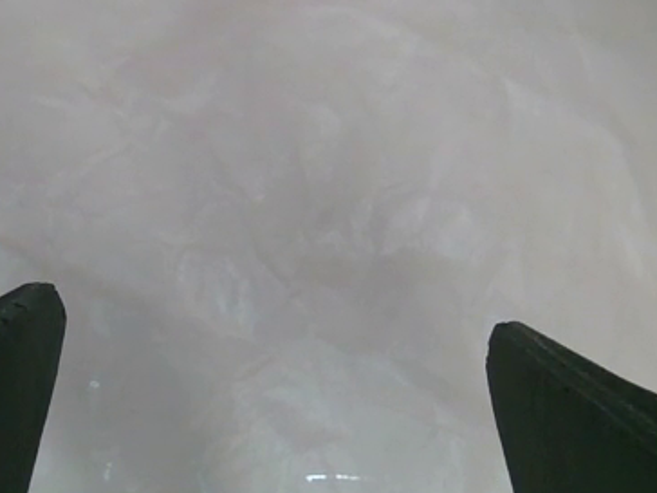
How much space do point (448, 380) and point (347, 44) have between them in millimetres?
135

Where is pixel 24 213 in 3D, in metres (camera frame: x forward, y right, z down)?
(0.267, -0.108, -0.011)

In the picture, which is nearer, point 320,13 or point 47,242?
point 47,242

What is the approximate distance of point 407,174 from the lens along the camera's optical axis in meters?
0.304

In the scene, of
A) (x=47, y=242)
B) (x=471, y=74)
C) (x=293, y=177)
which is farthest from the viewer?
(x=471, y=74)

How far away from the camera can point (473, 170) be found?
12.23 inches

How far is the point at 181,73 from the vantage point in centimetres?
29.0

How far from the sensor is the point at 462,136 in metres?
0.313

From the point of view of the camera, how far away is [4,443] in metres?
0.121

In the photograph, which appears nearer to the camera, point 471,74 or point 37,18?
point 37,18

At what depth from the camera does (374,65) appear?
12.18 inches

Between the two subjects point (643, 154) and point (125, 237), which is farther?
point (643, 154)

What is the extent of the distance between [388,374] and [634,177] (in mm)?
133

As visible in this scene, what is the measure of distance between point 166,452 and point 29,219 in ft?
0.310

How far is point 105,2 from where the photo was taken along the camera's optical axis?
0.288 metres

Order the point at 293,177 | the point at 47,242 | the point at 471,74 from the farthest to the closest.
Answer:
the point at 471,74
the point at 293,177
the point at 47,242

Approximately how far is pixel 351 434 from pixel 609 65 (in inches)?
7.37

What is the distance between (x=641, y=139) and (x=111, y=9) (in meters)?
0.220

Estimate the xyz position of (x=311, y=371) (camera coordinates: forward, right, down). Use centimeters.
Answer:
(28.1, -0.7, 4.5)

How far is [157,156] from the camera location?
0.282 meters

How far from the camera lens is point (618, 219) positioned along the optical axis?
12.66 inches

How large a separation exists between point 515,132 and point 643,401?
226 mm

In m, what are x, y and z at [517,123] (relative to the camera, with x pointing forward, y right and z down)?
(0.319, 0.075, -0.049)
